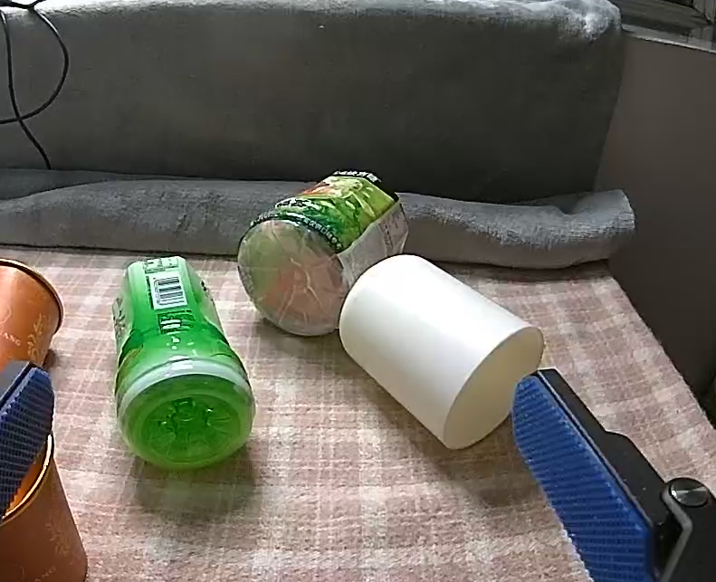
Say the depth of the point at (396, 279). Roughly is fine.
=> Looks like 0.30m.
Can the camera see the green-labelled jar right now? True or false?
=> True.
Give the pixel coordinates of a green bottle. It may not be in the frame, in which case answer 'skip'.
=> (176, 356)
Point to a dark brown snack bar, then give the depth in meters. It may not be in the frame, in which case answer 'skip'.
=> skip
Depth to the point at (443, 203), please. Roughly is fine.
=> That's 0.42m.
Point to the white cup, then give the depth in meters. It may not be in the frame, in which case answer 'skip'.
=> (439, 351), 0.26m
